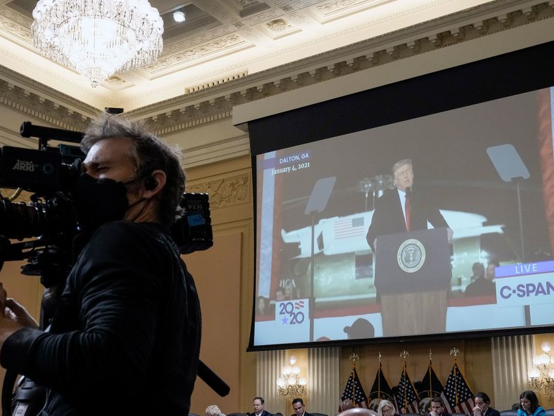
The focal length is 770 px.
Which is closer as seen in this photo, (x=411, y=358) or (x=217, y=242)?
(x=411, y=358)

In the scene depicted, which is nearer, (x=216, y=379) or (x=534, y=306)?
(x=216, y=379)

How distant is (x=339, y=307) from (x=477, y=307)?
195cm

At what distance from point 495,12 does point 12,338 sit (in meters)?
10.3

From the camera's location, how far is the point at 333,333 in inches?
420

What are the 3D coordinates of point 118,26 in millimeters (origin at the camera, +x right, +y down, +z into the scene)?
(-1855, -2125, 9021)

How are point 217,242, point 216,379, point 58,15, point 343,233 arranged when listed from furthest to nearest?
1. point 217,242
2. point 343,233
3. point 58,15
4. point 216,379

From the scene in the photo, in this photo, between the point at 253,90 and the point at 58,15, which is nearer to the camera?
the point at 58,15

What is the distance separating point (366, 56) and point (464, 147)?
2321 millimetres

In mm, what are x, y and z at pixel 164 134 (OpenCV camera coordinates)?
(-2013, -1321, 13828)

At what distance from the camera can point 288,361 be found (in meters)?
11.3

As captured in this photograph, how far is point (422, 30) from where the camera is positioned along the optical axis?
11.1 metres

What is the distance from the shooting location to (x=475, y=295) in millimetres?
9639

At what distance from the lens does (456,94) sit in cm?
1054

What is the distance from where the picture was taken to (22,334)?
1.24 meters

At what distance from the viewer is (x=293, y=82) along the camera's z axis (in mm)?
12306

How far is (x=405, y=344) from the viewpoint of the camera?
1052 cm

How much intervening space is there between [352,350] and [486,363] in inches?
74.7

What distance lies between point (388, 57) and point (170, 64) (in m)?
4.03

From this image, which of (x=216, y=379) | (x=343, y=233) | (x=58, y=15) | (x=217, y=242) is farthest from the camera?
(x=217, y=242)

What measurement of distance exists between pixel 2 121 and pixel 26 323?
11991 millimetres

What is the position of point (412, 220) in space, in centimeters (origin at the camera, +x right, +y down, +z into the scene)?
(178, 16, 1032)

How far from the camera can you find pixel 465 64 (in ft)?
34.3
